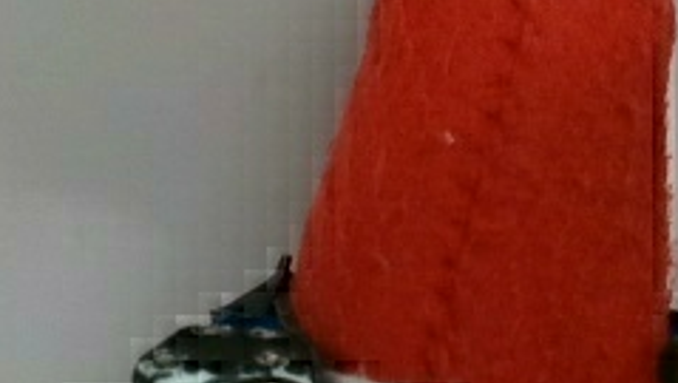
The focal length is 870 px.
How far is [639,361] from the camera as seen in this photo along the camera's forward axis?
0.450 ft

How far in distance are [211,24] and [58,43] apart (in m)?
0.033

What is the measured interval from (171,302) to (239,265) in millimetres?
16

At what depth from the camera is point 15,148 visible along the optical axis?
0.180 metres

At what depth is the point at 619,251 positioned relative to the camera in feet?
0.457

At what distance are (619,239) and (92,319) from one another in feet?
0.349

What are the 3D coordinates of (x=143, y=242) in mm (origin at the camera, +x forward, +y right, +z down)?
(184, -42, 11)

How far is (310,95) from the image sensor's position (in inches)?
7.34

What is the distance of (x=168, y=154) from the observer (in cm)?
18.4

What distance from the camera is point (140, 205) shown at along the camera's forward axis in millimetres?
184

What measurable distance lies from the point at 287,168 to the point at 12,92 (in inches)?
2.38

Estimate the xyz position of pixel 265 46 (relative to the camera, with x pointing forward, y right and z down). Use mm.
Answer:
(184, -16, -31)

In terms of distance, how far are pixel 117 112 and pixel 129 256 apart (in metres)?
0.031

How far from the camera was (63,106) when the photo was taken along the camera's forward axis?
0.592ft

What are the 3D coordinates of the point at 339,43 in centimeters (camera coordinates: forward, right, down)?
(18.6, 0.0, -3.2)

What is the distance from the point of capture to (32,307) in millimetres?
181

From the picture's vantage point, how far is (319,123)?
0.614ft
